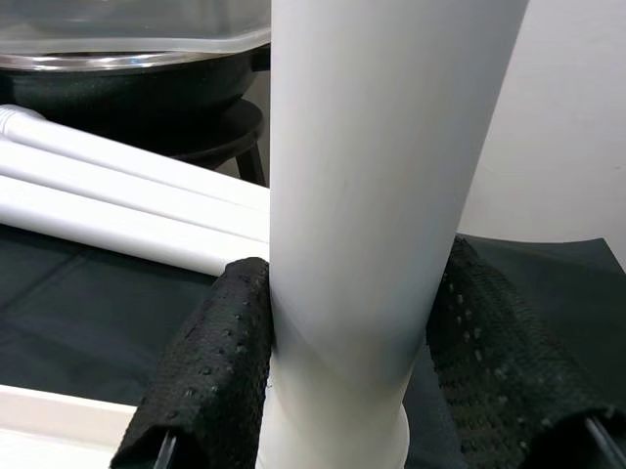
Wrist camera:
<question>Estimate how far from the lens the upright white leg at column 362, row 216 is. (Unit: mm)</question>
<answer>63</answer>
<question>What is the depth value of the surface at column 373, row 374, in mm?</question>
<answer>81</answer>
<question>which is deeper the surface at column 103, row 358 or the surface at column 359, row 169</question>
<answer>surface at column 103, row 358</answer>
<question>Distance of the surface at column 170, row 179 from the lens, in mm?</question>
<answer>311</answer>
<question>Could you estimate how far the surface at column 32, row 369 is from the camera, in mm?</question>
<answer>202</answer>
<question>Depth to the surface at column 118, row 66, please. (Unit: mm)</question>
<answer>366</answer>
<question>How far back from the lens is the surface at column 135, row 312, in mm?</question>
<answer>242</answer>
